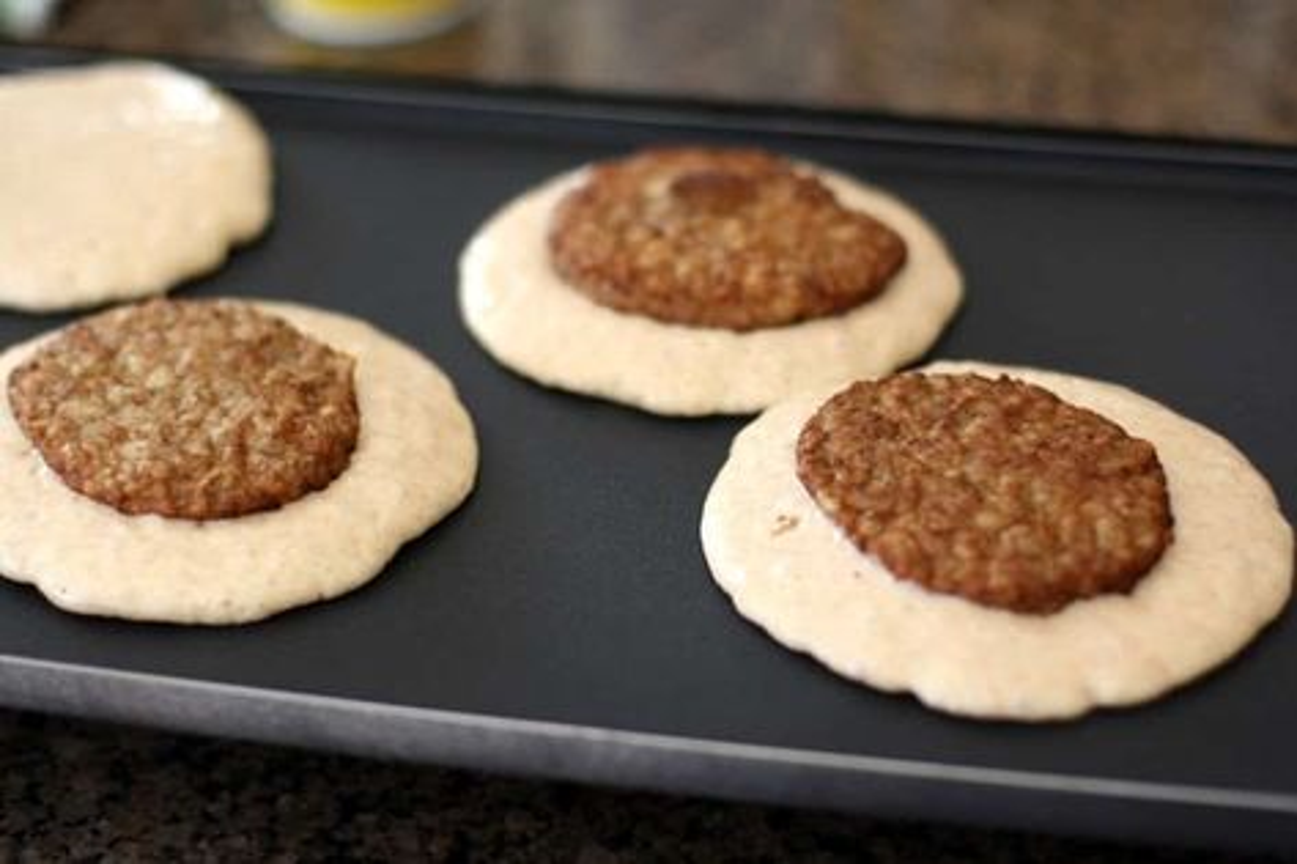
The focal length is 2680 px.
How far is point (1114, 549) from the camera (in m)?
0.53
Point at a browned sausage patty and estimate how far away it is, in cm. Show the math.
Pixel: (988, 489)
Opposite edges: (799, 440), (1169, 536)
Span in pixels = sqrt((1169 - 799)**2 + (536 - 440)**2) = 382 px
Real span ~ 7.7 cm
Depth = focal length * real span / span in pixels = 2680 * 7.7 / 382 = 54.0 cm
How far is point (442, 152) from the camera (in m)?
0.68
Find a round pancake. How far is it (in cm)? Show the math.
Pixel: (999, 643)
Opposite edges: (714, 571), (1290, 582)
Span in pixels = sqrt((1290 - 714)**2 + (582 - 571)**2) = 576 px
Real span ~ 11.3 cm
Depth = focal length * real span / span in pixels = 2680 * 11.3 / 576 = 52.6 cm
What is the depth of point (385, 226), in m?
0.66
